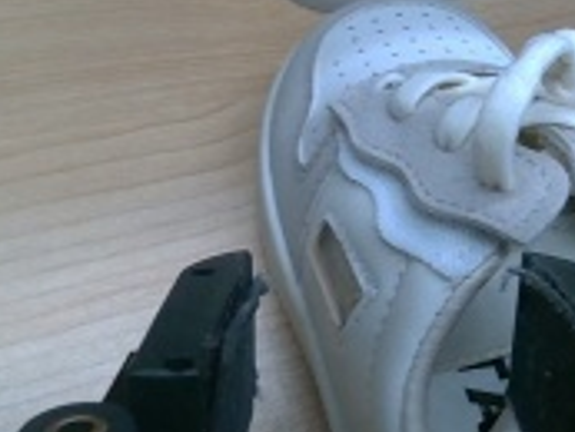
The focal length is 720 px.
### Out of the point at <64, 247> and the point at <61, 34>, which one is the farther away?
The farther one is the point at <61, 34>.

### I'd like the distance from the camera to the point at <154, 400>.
The point at <154, 400> sits about 7.4 cm away.

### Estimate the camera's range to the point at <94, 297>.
17.3 cm or so.

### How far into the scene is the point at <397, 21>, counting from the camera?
Roughly 17.6 cm from the viewpoint.

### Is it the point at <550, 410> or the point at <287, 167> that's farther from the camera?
The point at <287, 167> sits farther back.

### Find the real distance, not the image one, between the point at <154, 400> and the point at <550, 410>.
That's roughly 4.8 cm.

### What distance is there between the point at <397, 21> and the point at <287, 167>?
That's roughly 4.7 cm.

